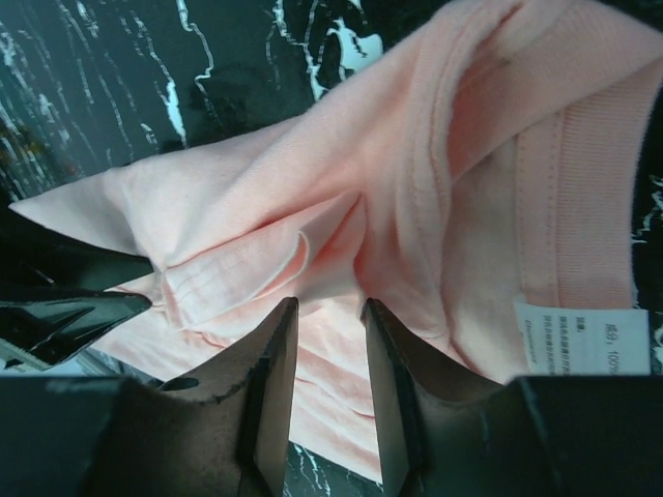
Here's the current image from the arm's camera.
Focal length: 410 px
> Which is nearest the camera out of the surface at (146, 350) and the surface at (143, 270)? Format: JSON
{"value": "surface at (143, 270)"}
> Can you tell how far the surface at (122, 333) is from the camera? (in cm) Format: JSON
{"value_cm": 45.7}
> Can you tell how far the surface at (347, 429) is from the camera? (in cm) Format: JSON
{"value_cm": 23.8}
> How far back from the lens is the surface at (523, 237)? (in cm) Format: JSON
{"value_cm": 11.9}
